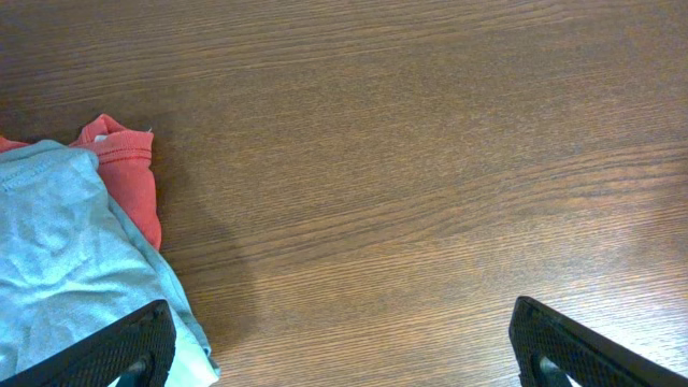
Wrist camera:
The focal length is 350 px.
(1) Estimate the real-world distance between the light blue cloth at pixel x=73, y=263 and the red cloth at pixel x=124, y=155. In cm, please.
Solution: 8.3 cm
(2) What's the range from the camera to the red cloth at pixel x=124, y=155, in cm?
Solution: 25.6 cm
